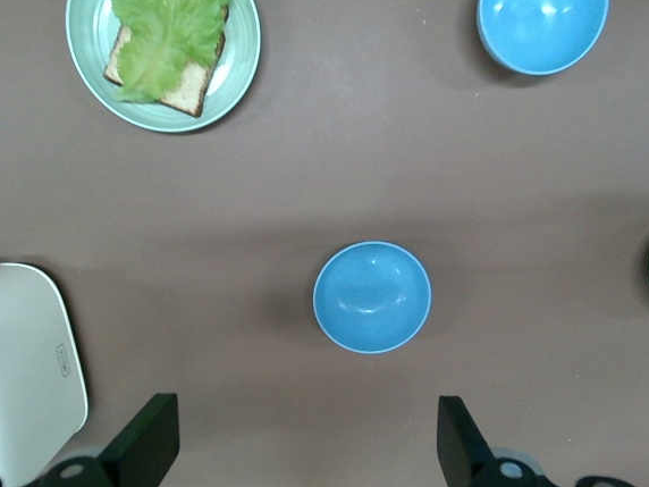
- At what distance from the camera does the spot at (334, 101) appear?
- 49.5 cm
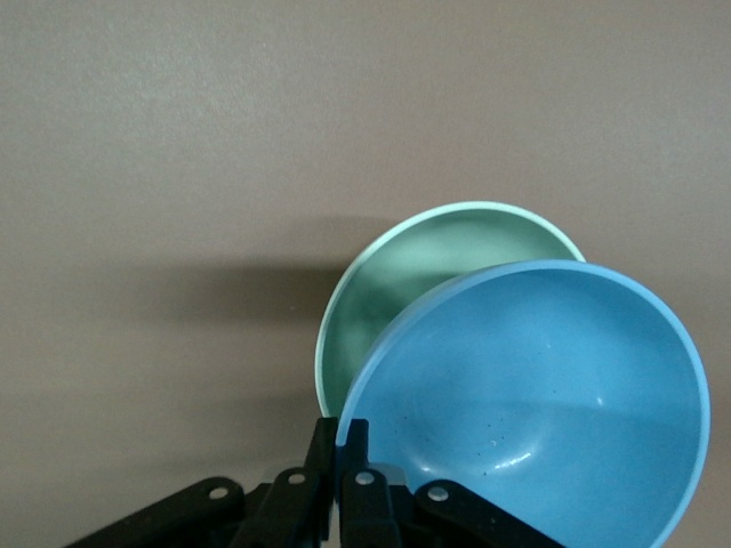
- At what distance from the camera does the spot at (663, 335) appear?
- 14.6 cm
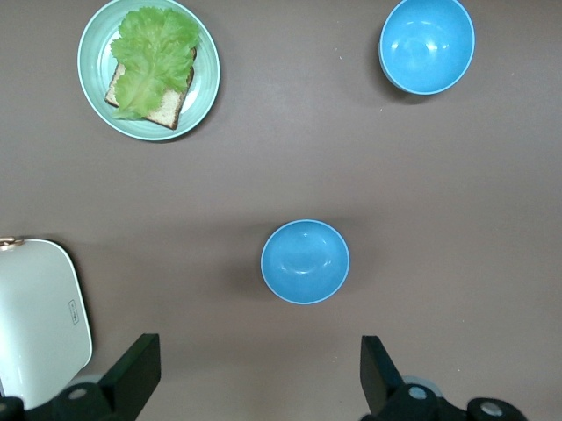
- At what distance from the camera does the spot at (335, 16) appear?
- 49.7 cm
